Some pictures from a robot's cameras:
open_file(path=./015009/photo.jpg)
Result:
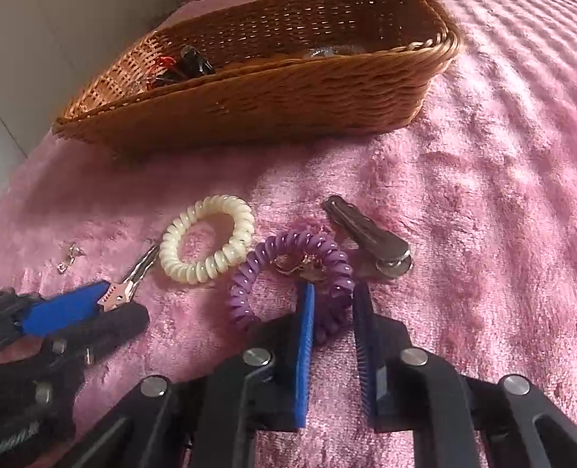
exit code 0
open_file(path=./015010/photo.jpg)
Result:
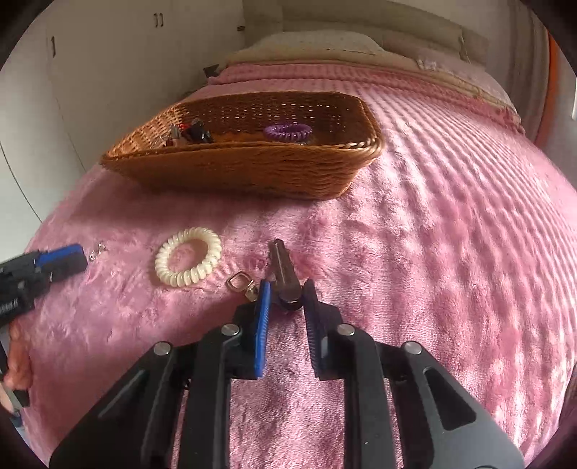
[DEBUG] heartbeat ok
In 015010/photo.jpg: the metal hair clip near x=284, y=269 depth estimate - 136 millimetres
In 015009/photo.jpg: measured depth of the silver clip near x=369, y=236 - 142 millimetres
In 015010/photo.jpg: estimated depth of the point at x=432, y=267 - 139 millimetres
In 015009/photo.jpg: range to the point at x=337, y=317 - 125 millimetres
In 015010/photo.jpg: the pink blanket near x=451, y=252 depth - 146 millimetres
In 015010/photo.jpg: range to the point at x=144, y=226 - 182 millimetres
